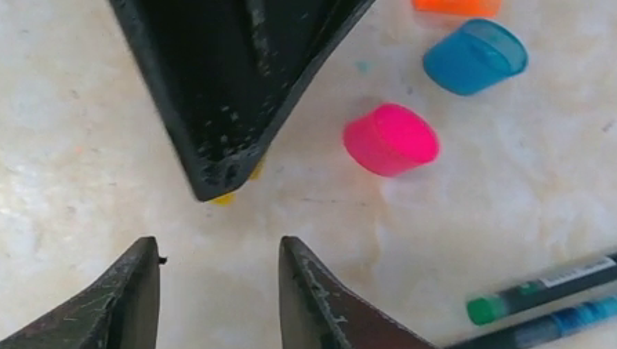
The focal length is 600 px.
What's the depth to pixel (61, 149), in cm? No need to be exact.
Around 20 cm.
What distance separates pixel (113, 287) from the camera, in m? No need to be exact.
Around 0.10 m.
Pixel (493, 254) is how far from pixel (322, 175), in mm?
Around 73 mm.
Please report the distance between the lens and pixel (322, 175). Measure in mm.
Around 224 mm.
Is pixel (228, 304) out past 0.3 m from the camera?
No.
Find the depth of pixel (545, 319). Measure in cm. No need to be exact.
Around 23 cm.
